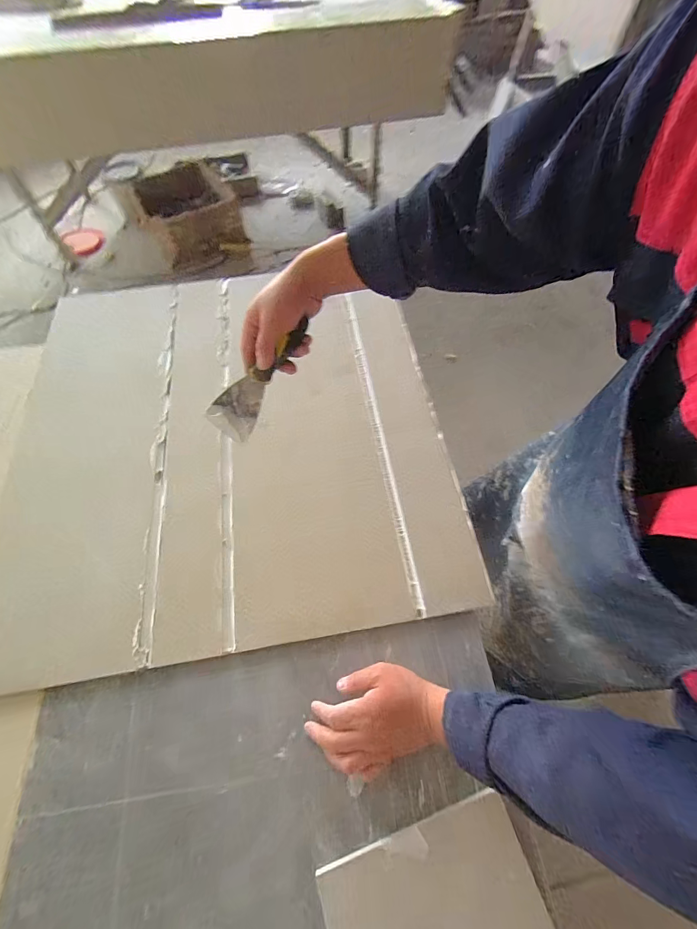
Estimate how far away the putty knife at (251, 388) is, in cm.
47.6
